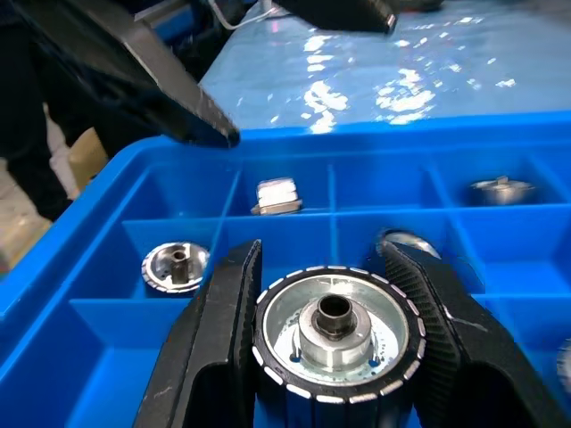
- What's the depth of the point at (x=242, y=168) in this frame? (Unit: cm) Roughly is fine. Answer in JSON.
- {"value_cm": 20}
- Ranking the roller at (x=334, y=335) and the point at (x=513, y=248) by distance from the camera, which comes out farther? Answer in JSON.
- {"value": "point at (x=513, y=248)"}
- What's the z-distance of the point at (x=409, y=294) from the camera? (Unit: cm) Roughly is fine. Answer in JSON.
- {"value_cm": 8}
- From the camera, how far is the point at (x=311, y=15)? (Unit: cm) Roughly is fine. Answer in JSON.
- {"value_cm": 12}
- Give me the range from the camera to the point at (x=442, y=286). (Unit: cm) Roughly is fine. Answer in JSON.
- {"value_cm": 7}
